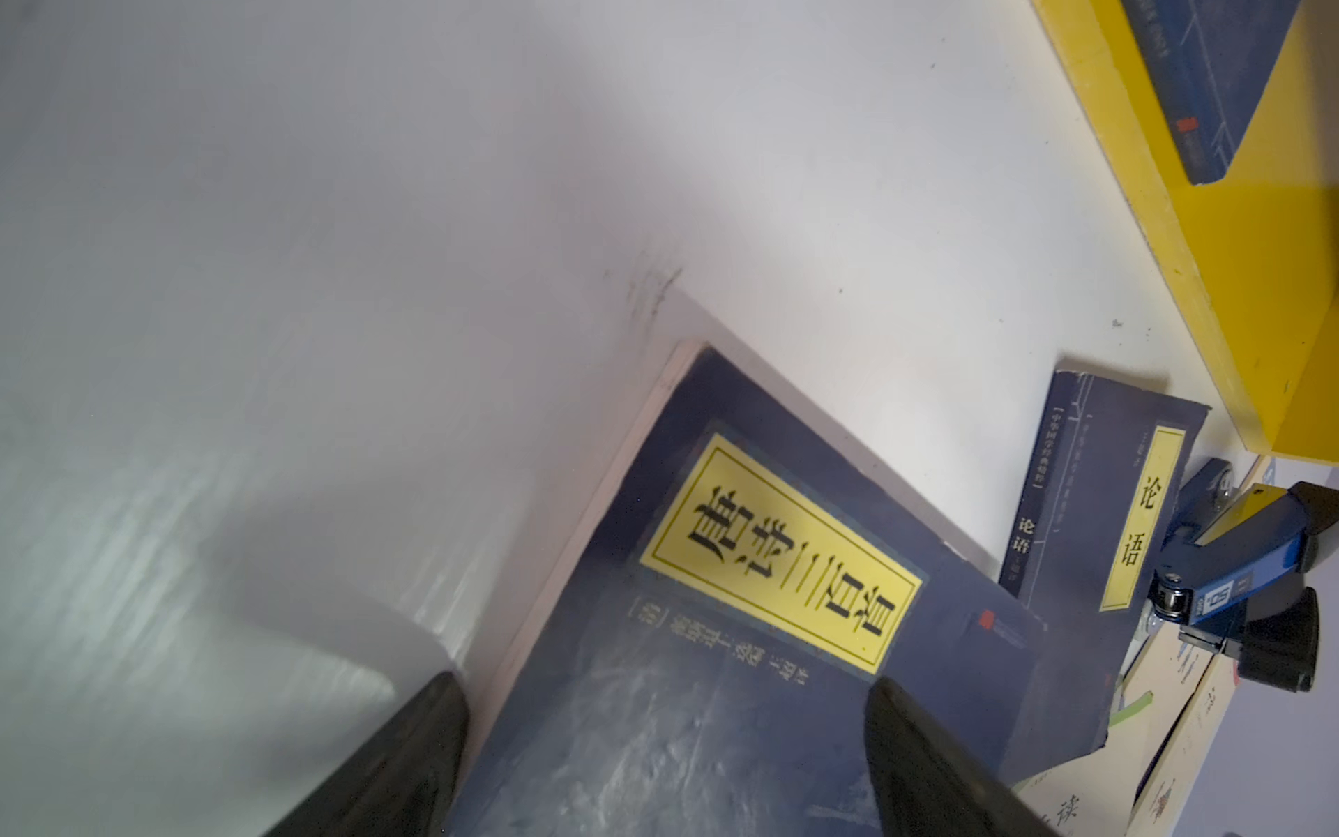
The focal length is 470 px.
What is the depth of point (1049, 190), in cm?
16.2
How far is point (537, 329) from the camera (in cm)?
9.1
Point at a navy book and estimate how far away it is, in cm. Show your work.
Location: (1118, 434)
Opposite edges: (1035, 727), (1132, 386)
Size in the image = sqrt((1132 - 1035)**2 + (727 - 386)**2) = 355 px
Real size ~ 16.1 cm
Depth = focal length * real size / size in the image = 470 * 16.1 / 355 = 21.3 cm
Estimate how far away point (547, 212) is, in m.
0.09
